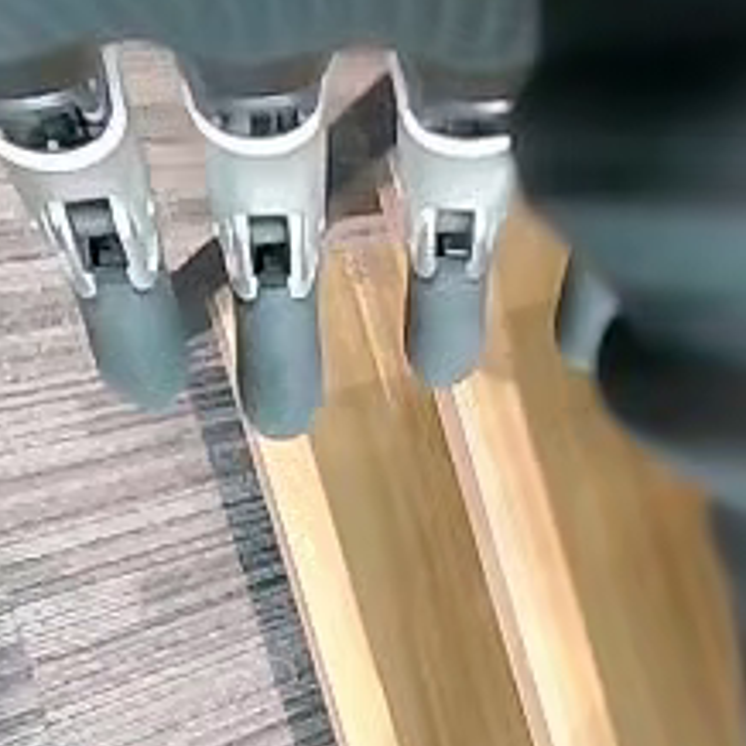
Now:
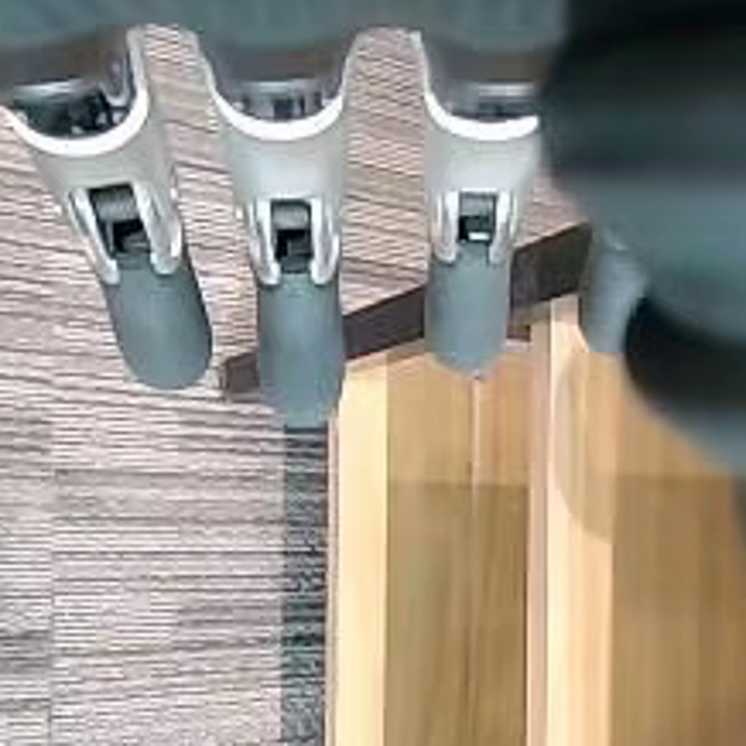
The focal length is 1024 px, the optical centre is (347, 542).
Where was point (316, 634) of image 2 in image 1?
[279, 575]
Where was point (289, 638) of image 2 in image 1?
[254, 585]
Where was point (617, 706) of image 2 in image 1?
[565, 535]
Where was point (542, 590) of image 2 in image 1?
[462, 447]
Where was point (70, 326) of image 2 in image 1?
out of view
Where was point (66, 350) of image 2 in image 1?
out of view
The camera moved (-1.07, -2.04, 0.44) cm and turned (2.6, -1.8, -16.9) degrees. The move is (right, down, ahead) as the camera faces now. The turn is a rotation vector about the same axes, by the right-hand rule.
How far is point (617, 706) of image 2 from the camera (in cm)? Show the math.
In image 1: (565, 535)
Lens distortion: small
Without the rotation = (565, 535) rotated by (-2.6, 1.8, 16.9) degrees = (585, 650)
Shift in y = 650 - 706 = -56 px
Pixels from centre = 650 - 542 = 108 px
Depth = (focal length * move down - pixels from centre * move ahead) / shift = (1024 * (-2.04) - 108 * 0.44) / (-56) = (-2088.96 - 47.52) / (-56) = -2136.48 / (-56) = 38.2 cm
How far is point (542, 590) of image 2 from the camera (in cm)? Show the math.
In image 1: (462, 447)
Lens distortion: small
Without the rotation = (462, 447) rotated by (-2.6, 1.8, 16.9) degrees = (510, 535)
Shift in y = 535 - 590 = -55 px
Pixels from centre = 535 - 542 = -7 px
Depth = (focal length * move down - pixels from centre * move ahead) / shift = (1024 * (-2.04) - (-7) * 0.44) / (-55) = (-2088.96 - (-3.08)) / (-55) = -2085.88 / (-55) = 37.9 cm
